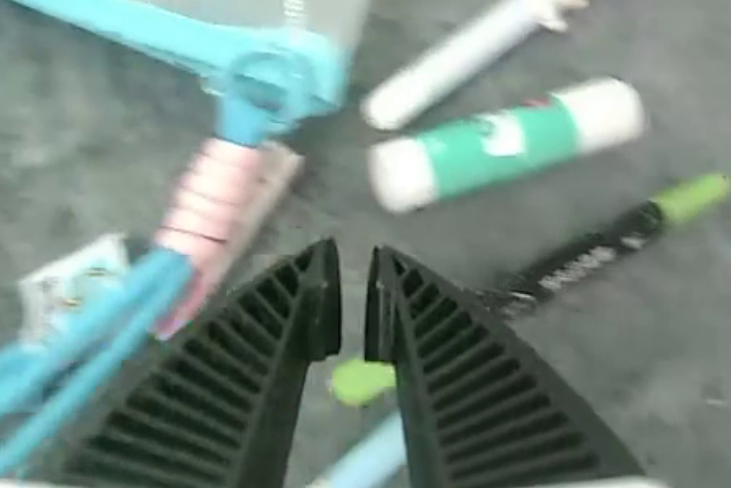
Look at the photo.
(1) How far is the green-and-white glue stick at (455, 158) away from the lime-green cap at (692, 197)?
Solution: The segment joining the green-and-white glue stick at (455, 158) and the lime-green cap at (692, 197) has a length of 8 cm.
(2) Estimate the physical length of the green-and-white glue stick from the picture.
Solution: The overall length of the green-and-white glue stick works out to 9 cm.
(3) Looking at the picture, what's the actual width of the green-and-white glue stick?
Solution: The green-and-white glue stick is roughly 2 cm across.
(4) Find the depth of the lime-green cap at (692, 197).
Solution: From the viewpoint of this photo, the lime-green cap at (692, 197) is 23 cm away.
